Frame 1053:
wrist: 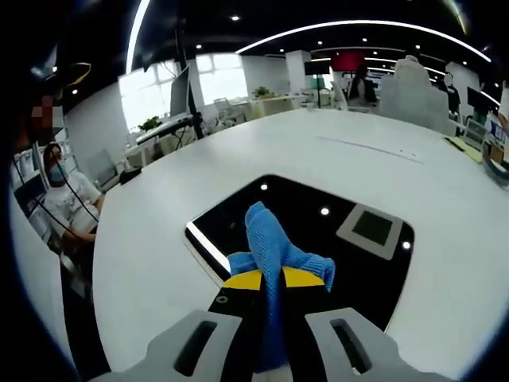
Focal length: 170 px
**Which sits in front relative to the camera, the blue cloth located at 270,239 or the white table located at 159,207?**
The blue cloth

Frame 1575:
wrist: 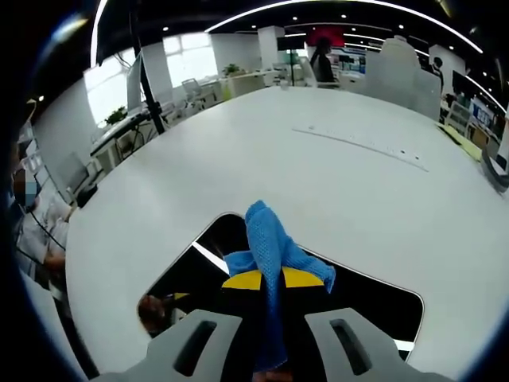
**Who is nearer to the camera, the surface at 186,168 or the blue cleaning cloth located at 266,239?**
The blue cleaning cloth located at 266,239

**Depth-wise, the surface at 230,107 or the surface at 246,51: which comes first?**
The surface at 230,107

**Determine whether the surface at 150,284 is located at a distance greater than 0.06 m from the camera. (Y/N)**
Y

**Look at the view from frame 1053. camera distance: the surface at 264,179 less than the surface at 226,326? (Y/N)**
N

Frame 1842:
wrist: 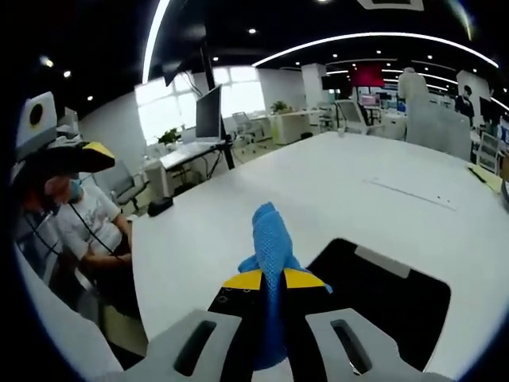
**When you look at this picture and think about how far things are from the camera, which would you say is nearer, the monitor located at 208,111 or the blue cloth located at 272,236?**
The blue cloth

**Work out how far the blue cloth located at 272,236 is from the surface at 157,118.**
About 4.787 m

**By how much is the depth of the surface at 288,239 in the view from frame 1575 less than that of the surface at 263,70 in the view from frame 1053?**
4.757 m

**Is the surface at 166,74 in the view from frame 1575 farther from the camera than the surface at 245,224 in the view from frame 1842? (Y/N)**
Y

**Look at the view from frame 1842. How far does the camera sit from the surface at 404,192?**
About 0.312 m

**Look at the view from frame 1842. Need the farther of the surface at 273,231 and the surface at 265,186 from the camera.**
The surface at 265,186

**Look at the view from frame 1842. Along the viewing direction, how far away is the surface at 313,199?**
About 0.371 m

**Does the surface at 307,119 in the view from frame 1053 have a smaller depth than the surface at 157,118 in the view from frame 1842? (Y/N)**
Y

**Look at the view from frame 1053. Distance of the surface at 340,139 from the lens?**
About 0.383 m

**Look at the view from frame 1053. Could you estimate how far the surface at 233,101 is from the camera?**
About 4.737 m

